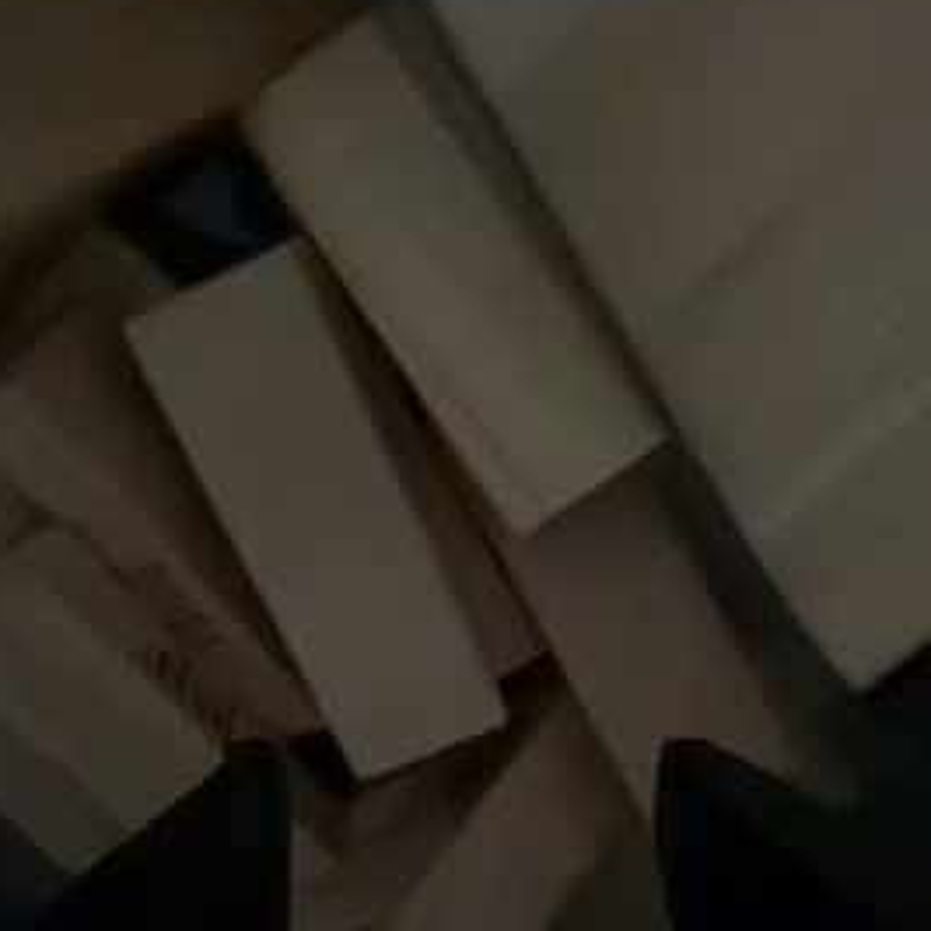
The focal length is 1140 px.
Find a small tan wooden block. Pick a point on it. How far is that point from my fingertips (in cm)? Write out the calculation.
Where the fingertips would meet: at (483, 788), depth ≈ 11.0 cm
Small tan wooden block: at (257, 351), depth ≈ 14.9 cm
Forward = object depth - fingertip depth = 14.9 - 11.0 = 3.9 cm
Right of the fingertips ≈ -2.6 cm
Down from the fingertips ≈ -5.0 cm
Distance = √(forward² + right² + down²) = √(3.9² + (-2.6)² + (-5.0)²) = 6.9 cm
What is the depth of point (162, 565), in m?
0.162
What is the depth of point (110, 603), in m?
0.165
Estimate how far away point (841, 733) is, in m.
0.228
